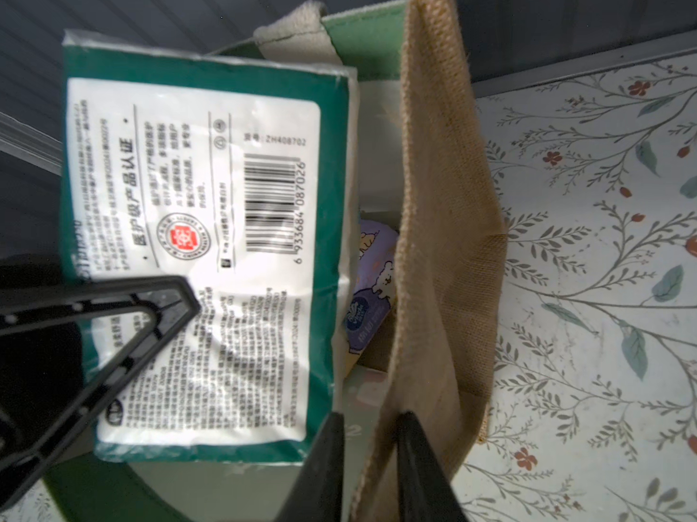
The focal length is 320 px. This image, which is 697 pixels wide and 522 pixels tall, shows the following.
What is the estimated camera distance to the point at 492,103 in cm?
33.5

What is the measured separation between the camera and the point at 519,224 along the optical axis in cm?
29.0

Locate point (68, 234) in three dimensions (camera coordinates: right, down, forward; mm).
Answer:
(-95, -9, 118)

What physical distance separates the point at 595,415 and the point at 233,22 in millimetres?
475

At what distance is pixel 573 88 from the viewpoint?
0.30 metres

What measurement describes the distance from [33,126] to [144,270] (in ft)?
2.36

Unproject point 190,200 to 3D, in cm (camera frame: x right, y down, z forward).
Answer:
(-5.4, -2.0, 11.7)

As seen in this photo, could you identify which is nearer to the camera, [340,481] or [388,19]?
[340,481]

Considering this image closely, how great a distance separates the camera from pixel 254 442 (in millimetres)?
129

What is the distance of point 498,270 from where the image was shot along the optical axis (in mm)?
275

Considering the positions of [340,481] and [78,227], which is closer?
[340,481]

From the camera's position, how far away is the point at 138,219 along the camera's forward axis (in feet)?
0.38

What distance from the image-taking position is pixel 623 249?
0.806 feet

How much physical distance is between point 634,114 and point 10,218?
3.099 feet

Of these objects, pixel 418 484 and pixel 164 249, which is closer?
pixel 418 484

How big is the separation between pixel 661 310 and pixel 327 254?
0.27 metres

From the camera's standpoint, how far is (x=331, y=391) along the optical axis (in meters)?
0.13

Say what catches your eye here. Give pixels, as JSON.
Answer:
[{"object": "jute side wall", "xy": [445, 214]}]
